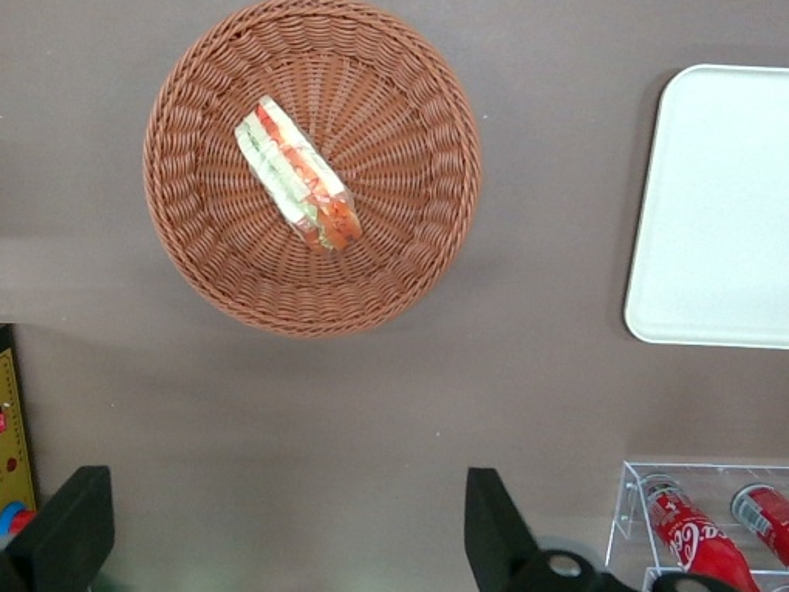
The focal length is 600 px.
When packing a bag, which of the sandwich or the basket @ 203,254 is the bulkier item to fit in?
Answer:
the basket
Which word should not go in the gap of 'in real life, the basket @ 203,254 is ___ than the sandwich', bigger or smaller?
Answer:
smaller
